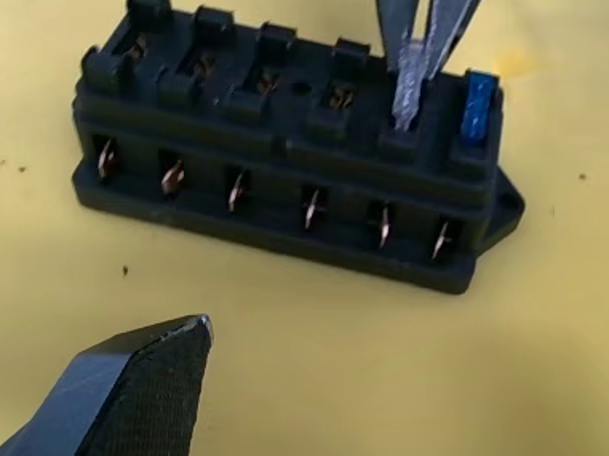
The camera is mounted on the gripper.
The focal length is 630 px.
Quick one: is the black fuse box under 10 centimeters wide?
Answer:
Yes.
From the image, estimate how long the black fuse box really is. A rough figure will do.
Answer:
Approx. 10 centimeters.
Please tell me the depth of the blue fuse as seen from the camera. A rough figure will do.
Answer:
Approx. 13 centimeters.
